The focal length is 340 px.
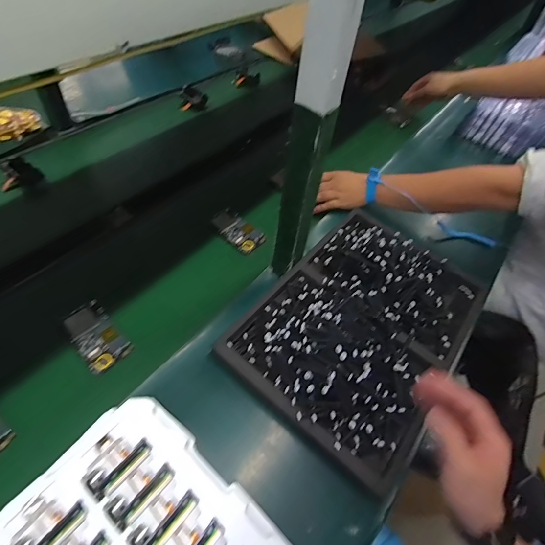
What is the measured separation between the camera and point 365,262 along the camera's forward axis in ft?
1.894

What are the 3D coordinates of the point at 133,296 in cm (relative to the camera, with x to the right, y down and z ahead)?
(-26.8, 4.7, 65.7)

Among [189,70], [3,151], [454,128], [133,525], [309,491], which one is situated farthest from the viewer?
[189,70]

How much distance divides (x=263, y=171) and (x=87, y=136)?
1.584 ft

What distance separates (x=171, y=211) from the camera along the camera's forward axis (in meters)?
0.671

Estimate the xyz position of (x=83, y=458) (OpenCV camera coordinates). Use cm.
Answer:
(-20.1, 19.8, 36.3)

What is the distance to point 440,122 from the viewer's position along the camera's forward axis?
3.497ft

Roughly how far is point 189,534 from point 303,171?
0.436 m

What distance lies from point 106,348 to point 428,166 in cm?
103.4

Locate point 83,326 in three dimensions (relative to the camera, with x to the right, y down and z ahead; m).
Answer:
(-0.301, 0.086, 0.542)

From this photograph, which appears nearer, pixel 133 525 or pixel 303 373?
pixel 133 525

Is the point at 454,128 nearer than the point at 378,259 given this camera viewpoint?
No

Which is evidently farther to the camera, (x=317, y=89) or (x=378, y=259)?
(x=378, y=259)

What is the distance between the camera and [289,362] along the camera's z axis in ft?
1.585

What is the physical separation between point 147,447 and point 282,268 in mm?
349

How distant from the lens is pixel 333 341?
473mm

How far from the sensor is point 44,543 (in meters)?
0.329

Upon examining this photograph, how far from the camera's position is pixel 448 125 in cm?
105.6

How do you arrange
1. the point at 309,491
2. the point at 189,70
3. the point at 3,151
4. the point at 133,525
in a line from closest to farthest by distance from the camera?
the point at 133,525
the point at 309,491
the point at 3,151
the point at 189,70

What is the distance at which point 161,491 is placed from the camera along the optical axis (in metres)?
0.368

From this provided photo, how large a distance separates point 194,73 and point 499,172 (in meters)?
1.059

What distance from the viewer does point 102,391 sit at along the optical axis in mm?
827

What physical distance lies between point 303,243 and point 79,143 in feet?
2.334
